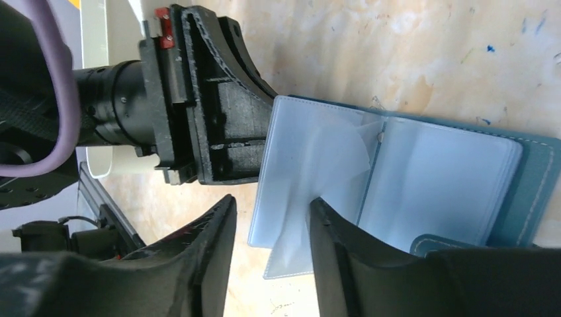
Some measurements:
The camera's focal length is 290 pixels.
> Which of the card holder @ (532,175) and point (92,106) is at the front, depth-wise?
card holder @ (532,175)
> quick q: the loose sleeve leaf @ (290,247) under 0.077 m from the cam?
no
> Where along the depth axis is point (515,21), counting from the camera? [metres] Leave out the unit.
0.128
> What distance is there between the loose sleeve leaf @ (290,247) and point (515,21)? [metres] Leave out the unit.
0.152
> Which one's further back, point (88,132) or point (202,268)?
point (88,132)
